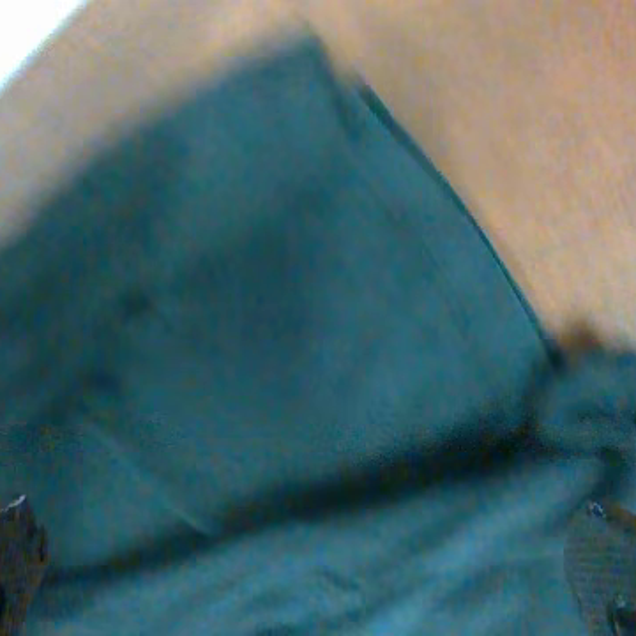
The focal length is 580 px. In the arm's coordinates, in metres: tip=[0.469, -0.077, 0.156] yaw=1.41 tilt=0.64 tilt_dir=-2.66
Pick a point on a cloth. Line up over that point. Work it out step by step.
Cloth: pixel (244, 364)
Going straight down, the gripper lands at: (461, 425)
Offset right in the picture ≈ -0.103 m
Offset up in the picture ≈ 0.024 m
Picture right, in the arm's axes = (cos(yaw), sin(yaw)) = (cos(1.41), sin(1.41)) = (0.160, 0.987)
Picture up, in the arm's axes = (-sin(yaw), cos(yaw)) = (-0.987, 0.160)
Move = offset right × picture right + offset up × picture up = -0.103 × (0.160, 0.987) + 0.024 × (-0.987, 0.160) = (-0.040, -0.098) m
Goal = tip + move = (0.469, -0.077) + (-0.040, -0.098) = (0.429, -0.175) m
Length of the move = √((-0.040)² + (-0.098)²) = 0.106 m
Lined up before moving (within 0.02 m)? 0.106 ≥ 0.02, so no
